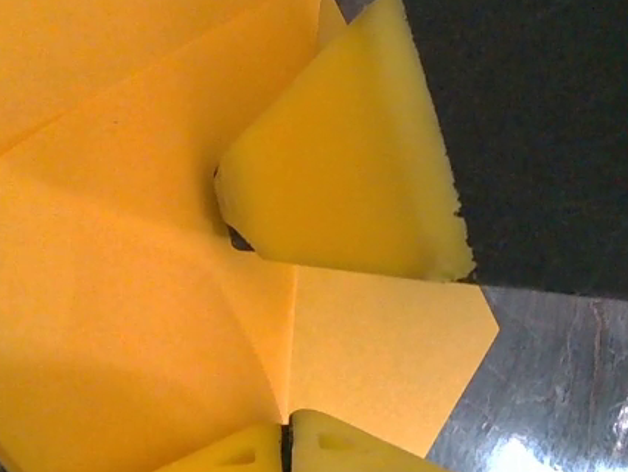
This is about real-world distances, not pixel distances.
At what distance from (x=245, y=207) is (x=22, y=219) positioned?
0.099ft

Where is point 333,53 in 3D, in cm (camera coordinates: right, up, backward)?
(0.2, 2.2, -7.0)

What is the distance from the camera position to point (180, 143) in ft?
0.291

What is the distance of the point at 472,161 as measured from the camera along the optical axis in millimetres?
66

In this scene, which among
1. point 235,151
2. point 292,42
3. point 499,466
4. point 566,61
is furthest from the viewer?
point 499,466

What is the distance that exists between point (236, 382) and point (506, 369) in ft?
0.271

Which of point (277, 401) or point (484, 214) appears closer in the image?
point (484, 214)

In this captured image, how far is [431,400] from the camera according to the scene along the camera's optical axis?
0.413ft

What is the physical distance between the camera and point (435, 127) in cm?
6.6

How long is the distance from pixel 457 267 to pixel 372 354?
0.052 meters

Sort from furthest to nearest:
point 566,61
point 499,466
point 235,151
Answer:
point 499,466 > point 235,151 > point 566,61

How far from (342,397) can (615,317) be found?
126 millimetres

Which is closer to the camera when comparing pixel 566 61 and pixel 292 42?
pixel 566 61

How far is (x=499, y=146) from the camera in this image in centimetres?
6.6

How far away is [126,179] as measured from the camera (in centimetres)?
8.2

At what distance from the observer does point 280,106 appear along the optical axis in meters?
0.077

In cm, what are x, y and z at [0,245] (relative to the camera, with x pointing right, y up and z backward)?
(-3.9, -0.1, -7.0)

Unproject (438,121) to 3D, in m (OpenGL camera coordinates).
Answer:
(0.014, 0.013, -0.066)

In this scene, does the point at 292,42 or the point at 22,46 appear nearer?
the point at 22,46

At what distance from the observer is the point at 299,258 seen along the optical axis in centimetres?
7.9

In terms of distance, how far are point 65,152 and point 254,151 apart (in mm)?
26

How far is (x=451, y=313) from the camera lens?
0.437ft
